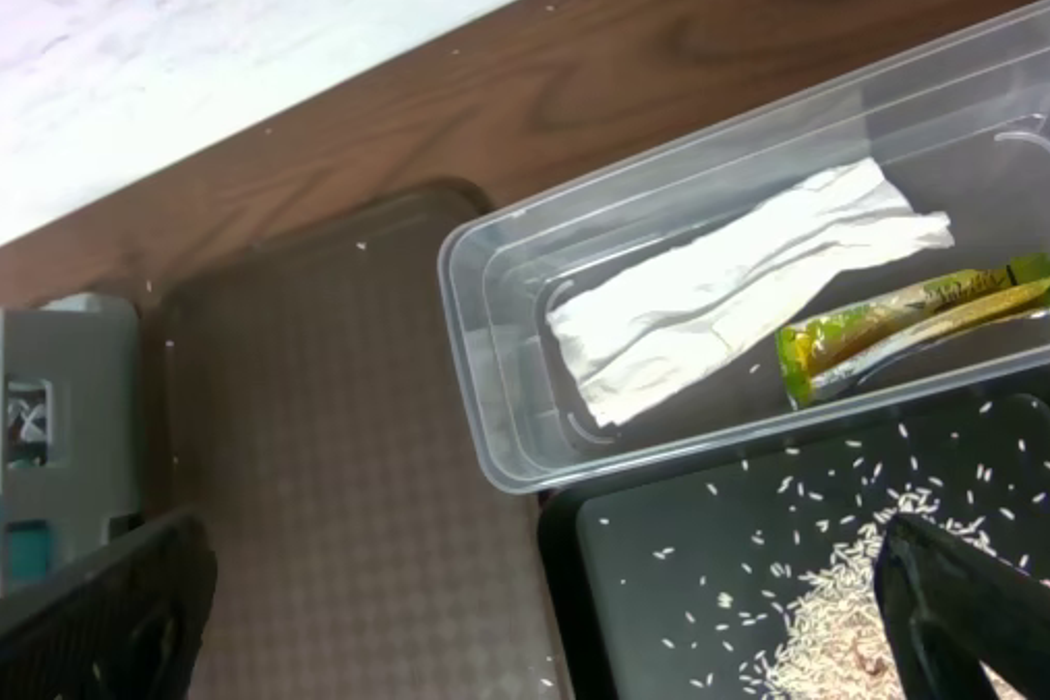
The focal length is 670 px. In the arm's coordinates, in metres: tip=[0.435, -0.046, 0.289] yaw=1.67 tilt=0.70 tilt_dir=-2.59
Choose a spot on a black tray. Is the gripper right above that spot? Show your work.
Black tray: pixel (655, 504)
Where the gripper would land: (725, 485)
Offset right in the picture ≈ -0.038 m
Offset up in the picture ≈ -0.011 m
Picture right, in the arm's axes = (cos(yaw), sin(yaw)) = (cos(1.67), sin(1.67)) = (-0.099, 0.995)
Picture up, in the arm's axes = (-sin(yaw), cos(yaw)) = (-0.995, -0.099)
Move = offset right × picture right + offset up × picture up = -0.038 × (-0.099, 0.995) + (-0.011) × (-0.995, -0.099) = (0.015, -0.037) m
New position = tip + move = (0.435, -0.046) + (0.015, -0.037) = (0.450, -0.083) m
Distance to move = √(0.015² + (-0.037)²) = 0.040 m
Lined up (within 0.02 m)? 0.040 ≥ 0.02, so no
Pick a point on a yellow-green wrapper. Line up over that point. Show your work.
Yellow-green wrapper: pixel (835, 346)
Where the gripper would land: (725, 485)
Offset right in the picture ≈ 0.058 m
Offset up in the picture ≈ 0.071 m
Picture right, in the arm's axes = (cos(yaw), sin(yaw)) = (cos(1.67), sin(1.67)) = (-0.099, 0.995)
Picture up, in the arm's axes = (-sin(yaw), cos(yaw)) = (-0.995, -0.099)
Move = offset right × picture right + offset up × picture up = 0.058 × (-0.099, 0.995) + 0.071 × (-0.995, -0.099) = (-0.076, 0.051) m
New position = tip + move = (0.435, -0.046) + (-0.076, 0.051) = (0.359, 0.005) m
Distance to move = √((-0.076)² + 0.051²) = 0.092 m
Lined up before the move (within 0.02 m)? 0.092 ≥ 0.02, so no
